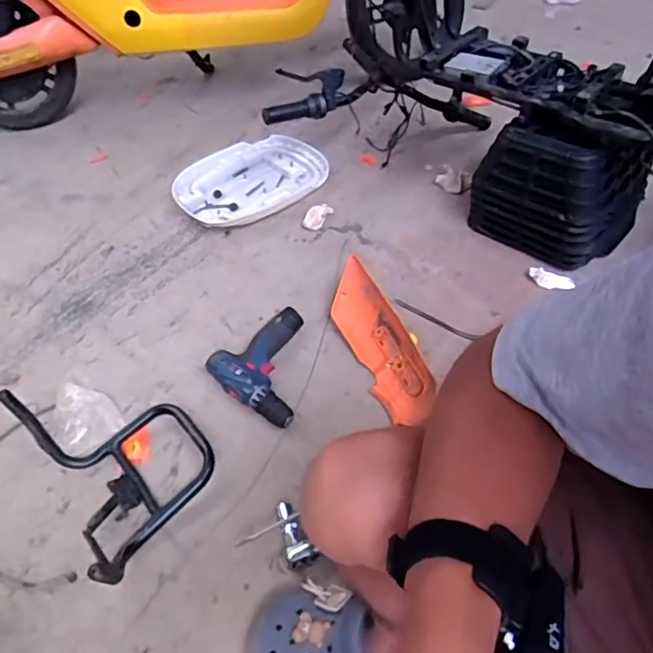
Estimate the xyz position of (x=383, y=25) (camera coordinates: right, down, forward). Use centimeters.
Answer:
(16.7, -88.0, 161.3)

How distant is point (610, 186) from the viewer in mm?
1032

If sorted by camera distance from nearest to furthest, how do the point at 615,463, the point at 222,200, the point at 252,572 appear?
the point at 615,463 → the point at 252,572 → the point at 222,200

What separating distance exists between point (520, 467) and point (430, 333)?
0.729m

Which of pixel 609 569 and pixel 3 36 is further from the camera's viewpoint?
pixel 3 36

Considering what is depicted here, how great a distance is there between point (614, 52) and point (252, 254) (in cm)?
152.3

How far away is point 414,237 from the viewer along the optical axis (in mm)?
1212

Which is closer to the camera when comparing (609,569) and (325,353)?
(609,569)

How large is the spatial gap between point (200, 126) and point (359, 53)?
1.576ft

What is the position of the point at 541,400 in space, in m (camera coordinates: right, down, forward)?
(0.127, 0.043, 0.342)

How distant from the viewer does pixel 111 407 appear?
97.4 centimetres

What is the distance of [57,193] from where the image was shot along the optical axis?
1.385 meters

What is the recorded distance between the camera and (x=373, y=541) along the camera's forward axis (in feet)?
1.230

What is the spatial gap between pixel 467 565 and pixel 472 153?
1.365 meters

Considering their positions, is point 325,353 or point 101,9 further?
point 101,9

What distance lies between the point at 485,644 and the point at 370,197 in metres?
1.122

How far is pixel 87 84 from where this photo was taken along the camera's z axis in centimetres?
181.9

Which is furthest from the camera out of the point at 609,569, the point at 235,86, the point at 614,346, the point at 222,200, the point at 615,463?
the point at 235,86

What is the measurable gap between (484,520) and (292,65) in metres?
1.786

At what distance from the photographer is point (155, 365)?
3.360 feet

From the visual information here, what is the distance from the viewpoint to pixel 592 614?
0.382 metres

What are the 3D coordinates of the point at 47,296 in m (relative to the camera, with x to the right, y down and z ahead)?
(-0.572, -0.064, 1.167)

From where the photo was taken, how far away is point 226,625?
29.80 inches
